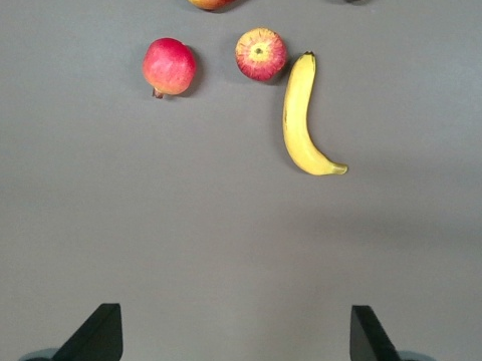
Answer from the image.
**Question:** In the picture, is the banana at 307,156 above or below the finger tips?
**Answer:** In the picture, the banana at 307,156 is above the finger tips.

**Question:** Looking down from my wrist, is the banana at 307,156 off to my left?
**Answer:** No

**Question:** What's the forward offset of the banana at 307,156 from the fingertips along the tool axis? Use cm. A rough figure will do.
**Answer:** 43 cm or so.

